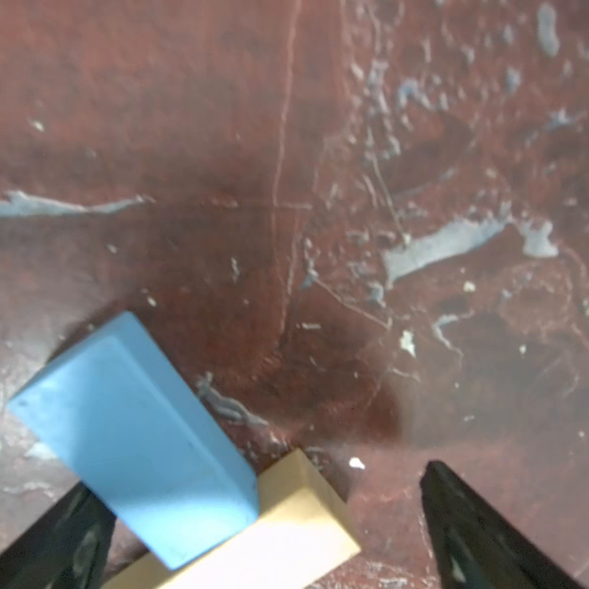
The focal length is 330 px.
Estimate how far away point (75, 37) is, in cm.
6.8
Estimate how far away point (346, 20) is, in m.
0.071
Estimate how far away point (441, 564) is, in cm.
8.6
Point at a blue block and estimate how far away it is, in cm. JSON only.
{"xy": [108, 403], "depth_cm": 7.3}
